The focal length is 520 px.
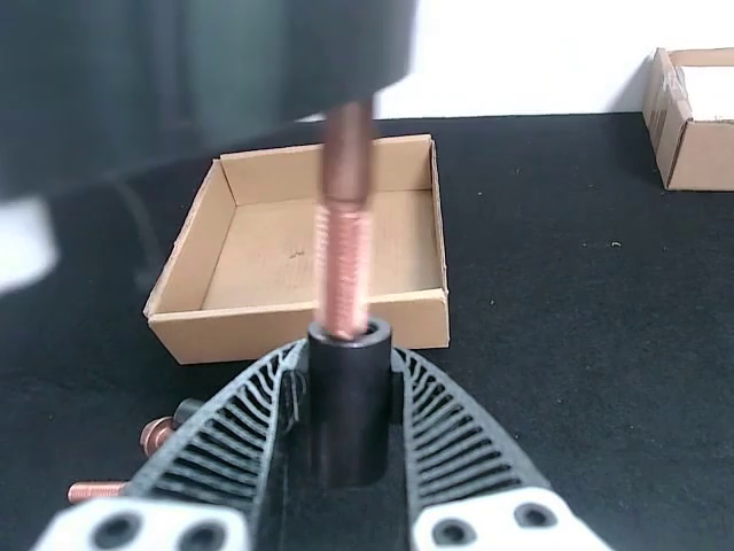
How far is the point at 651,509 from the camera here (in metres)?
0.21

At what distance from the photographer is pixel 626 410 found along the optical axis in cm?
24.7

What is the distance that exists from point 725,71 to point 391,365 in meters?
0.37

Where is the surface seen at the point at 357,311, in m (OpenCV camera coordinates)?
(-0.001, 0.010, 0.111)

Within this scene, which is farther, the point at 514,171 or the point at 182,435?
the point at 514,171

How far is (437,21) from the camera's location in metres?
0.39

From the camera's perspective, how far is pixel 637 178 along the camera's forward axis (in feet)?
1.19

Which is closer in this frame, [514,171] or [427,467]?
[427,467]

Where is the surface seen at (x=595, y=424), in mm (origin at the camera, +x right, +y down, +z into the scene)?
(109, 73, 245)

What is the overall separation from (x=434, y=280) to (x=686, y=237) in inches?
6.17

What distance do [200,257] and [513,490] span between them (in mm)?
288

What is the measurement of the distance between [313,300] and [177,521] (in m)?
0.25

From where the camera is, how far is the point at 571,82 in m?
0.40

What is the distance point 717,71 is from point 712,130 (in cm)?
8.3

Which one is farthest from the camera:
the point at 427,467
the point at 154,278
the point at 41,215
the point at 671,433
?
the point at 41,215

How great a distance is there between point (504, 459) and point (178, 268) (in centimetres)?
26.3

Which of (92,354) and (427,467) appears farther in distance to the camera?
(92,354)

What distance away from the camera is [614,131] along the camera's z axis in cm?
40.7

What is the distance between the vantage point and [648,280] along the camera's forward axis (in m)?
0.30

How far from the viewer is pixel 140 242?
42.8 cm

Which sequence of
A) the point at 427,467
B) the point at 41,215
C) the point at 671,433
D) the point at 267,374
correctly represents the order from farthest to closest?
the point at 41,215
the point at 671,433
the point at 267,374
the point at 427,467

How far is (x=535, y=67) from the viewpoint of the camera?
15.57 inches

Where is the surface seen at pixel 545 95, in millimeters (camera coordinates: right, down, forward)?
(143, -134, 408)
